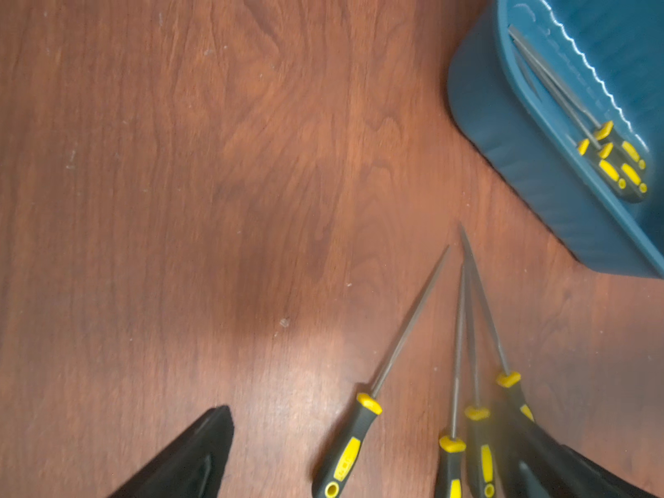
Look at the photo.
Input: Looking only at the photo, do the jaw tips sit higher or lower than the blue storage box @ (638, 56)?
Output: lower
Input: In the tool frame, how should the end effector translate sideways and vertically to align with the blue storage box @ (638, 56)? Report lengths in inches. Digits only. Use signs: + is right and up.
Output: (8.9, 4.7)
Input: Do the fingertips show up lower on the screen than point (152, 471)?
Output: no
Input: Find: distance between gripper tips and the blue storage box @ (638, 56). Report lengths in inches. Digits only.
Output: 13.1
